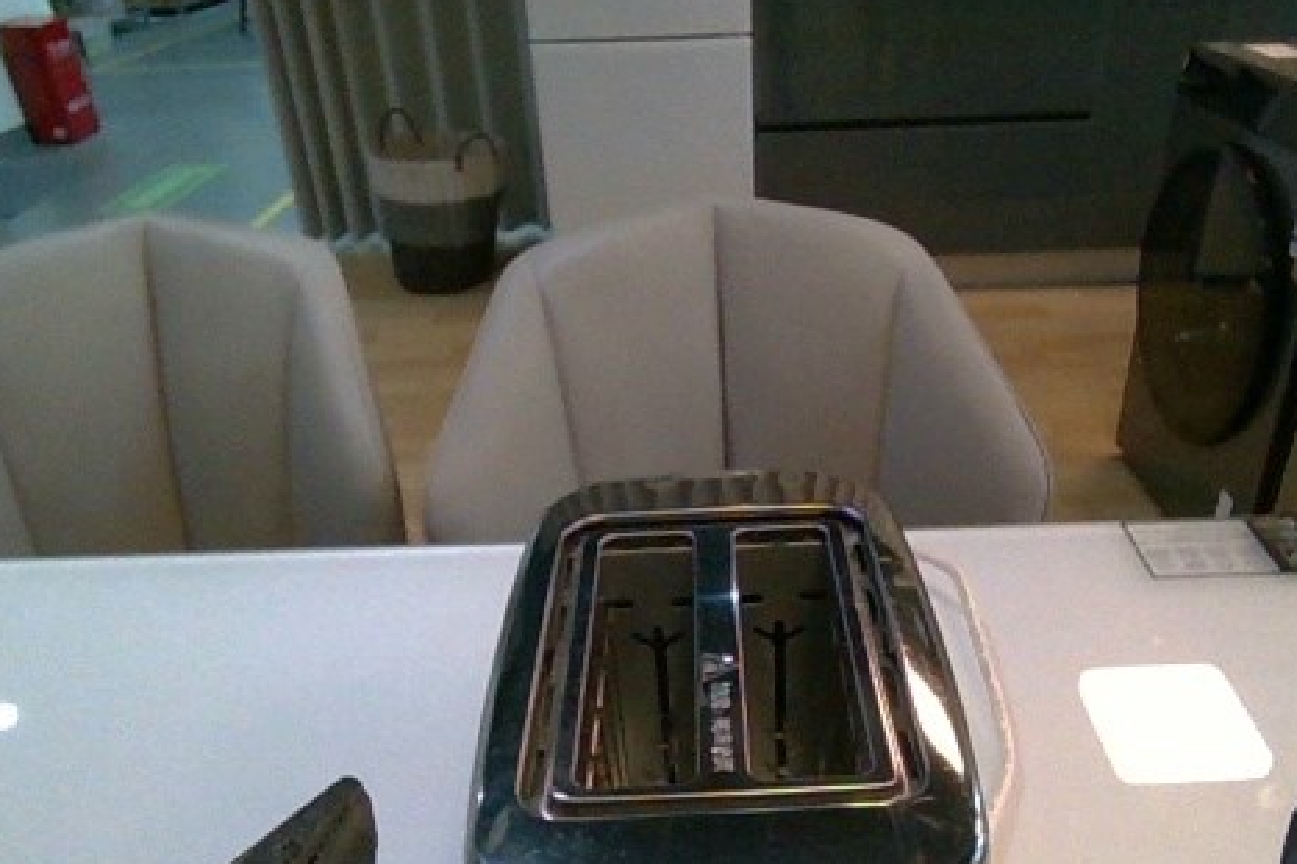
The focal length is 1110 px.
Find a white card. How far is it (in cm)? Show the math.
Position in the image: (1176, 718)
Opposite edges: (1092, 725), (1256, 725)
Apparent size = 1256 - 1092 = 164 px
Actual size ≈ 9.4 cm
Depth = focal length · actual size / apparent size = 1110 · 9.4 / 164 = 63.6 cm
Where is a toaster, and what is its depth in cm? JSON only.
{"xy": [720, 812], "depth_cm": 31.0}
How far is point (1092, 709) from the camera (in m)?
0.64
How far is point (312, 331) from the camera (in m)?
0.90
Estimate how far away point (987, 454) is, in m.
0.88
